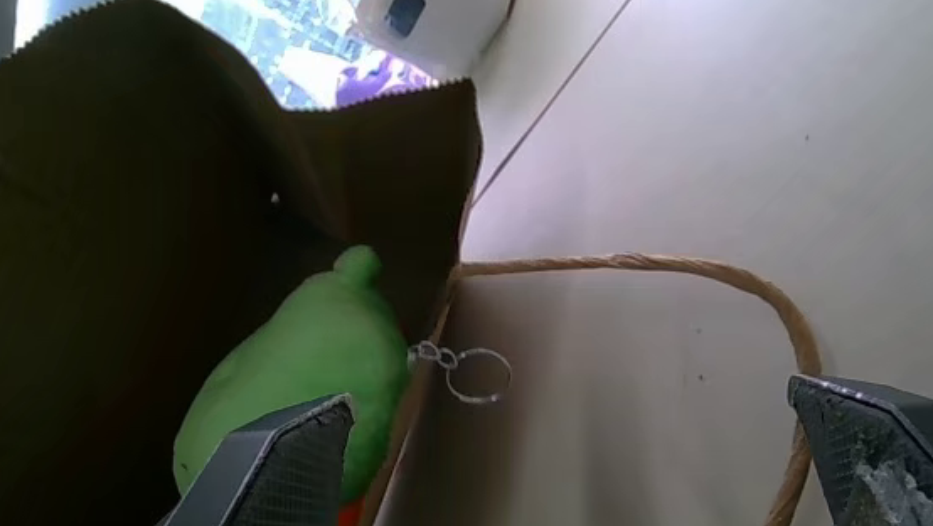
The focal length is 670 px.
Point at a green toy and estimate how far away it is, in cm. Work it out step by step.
Pixel: (334, 339)
Edges: (218, 366), (407, 378)
Apparent size = √((407 − 218)² + (378 − 366)²) = 189 px
Actual size ≈ 5.9 cm
Distance from the camera = focal length × actual size ÷ apparent size = 670 × 5.9 ÷ 189 = 20.9 cm
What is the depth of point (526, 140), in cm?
31.2
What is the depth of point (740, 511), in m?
0.121
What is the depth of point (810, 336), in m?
0.125
